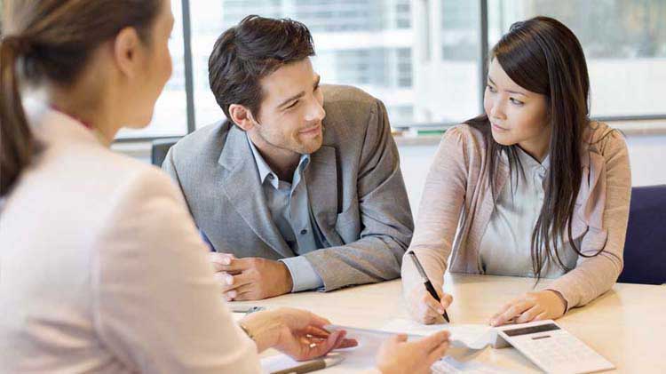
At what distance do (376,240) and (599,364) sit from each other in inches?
29.4

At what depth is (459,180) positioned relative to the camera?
1.97 m

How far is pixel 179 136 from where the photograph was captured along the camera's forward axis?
14.3ft

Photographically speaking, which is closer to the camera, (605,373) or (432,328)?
(605,373)

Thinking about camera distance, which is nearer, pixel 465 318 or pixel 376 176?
pixel 465 318

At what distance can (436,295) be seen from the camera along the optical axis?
1.64 meters

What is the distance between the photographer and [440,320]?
1578 millimetres

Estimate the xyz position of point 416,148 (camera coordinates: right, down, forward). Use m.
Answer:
(0.43, -0.20, 4.21)

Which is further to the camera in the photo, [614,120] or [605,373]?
[614,120]

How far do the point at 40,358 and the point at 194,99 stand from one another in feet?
11.9

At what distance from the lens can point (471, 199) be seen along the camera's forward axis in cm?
198

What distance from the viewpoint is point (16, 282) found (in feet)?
2.62

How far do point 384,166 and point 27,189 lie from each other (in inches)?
52.3

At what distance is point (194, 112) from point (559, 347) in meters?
3.24

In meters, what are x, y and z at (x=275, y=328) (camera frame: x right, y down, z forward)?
(-0.10, 0.24, 1.37)

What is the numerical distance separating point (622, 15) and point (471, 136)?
9.10 feet

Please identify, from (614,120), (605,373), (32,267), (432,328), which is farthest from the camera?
(614,120)

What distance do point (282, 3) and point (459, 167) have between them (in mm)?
2584

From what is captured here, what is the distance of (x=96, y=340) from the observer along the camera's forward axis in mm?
827

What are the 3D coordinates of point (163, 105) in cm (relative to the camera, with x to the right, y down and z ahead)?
(-91, -44, 436)

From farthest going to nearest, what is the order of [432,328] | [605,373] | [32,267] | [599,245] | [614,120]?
[614,120] → [599,245] → [432,328] → [605,373] → [32,267]

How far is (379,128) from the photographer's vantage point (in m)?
2.12

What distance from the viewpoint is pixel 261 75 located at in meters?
1.99
